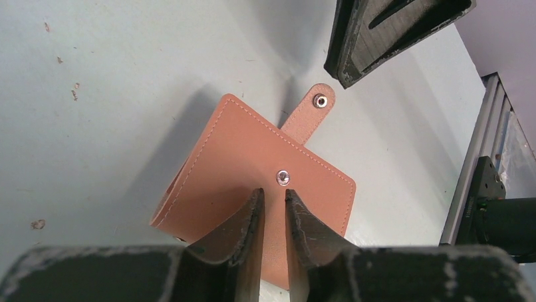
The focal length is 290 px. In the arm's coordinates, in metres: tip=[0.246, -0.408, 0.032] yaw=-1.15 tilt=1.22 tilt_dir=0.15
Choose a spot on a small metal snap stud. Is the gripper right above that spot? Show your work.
Small metal snap stud: at (282, 177)
Going straight down, the gripper lands at: (248, 199)
Offset right in the picture ≈ 0.010 m
Offset up in the picture ≈ 0.012 m
Picture right, in the arm's axes = (cos(yaw), sin(yaw)) = (cos(-1.15), sin(-1.15)) = (0.408, -0.913)
Picture up, in the arm's axes = (-sin(yaw), cos(yaw)) = (0.913, 0.408)
Move = offset right × picture right + offset up × picture up = 0.010 × (0.408, -0.913) + 0.012 × (0.913, 0.408) = (0.015, -0.004) m
Goal = tip + move = (0.246, -0.408) + (0.015, -0.004) = (0.261, -0.412) m
Distance to move = √(0.015² + (-0.004)²) = 0.016 m
Lined up (within 0.02 m)? 0.016 < 0.02, so yes
